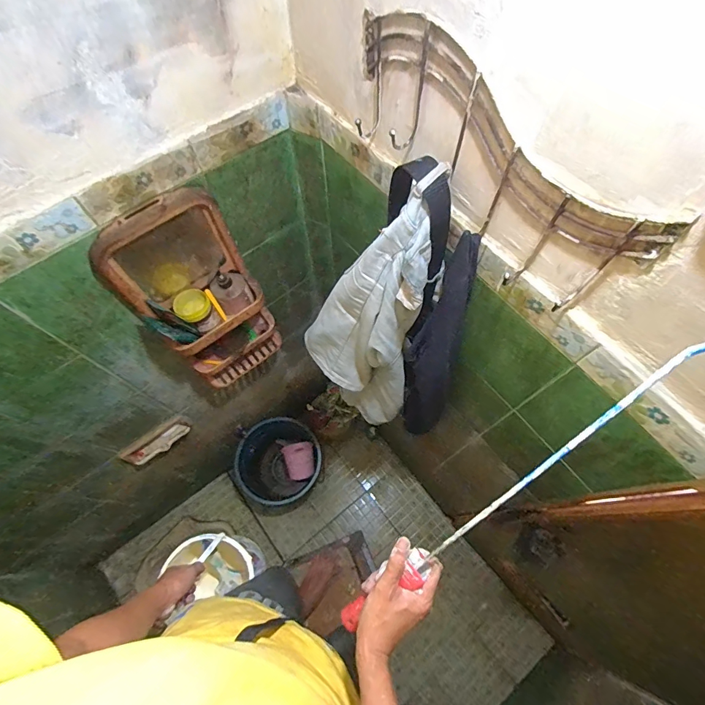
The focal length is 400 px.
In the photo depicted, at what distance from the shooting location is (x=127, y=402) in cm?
110.2

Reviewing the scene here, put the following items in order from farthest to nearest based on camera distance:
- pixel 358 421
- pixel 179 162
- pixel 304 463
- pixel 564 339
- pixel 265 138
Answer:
pixel 358 421
pixel 304 463
pixel 265 138
pixel 179 162
pixel 564 339

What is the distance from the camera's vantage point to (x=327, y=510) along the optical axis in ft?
6.83

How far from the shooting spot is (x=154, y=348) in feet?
3.29

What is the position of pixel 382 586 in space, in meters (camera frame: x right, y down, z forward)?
(0.033, 0.261, 0.450)

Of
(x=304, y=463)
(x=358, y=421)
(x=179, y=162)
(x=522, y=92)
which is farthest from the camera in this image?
(x=358, y=421)

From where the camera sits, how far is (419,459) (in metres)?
2.02

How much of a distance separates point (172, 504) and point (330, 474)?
0.76m

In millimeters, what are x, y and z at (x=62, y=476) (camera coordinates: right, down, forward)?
(-843, 360, 1178)

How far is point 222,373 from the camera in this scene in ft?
3.82

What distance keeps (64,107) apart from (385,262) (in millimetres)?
490

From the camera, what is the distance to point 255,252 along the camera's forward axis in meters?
1.01

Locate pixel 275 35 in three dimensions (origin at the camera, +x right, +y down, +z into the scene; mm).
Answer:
(-123, -506, 646)

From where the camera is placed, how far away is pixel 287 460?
1831mm

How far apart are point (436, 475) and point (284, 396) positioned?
2.743 feet

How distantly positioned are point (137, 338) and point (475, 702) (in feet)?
6.79

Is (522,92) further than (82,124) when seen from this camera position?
No

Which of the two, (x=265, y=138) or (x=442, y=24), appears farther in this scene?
(x=265, y=138)

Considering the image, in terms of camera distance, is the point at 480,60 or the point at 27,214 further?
the point at 27,214

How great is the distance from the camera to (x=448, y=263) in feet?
2.03

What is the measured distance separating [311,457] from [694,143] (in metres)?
1.68

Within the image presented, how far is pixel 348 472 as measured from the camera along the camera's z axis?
6.879 feet

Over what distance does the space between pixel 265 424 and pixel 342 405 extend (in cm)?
38.1
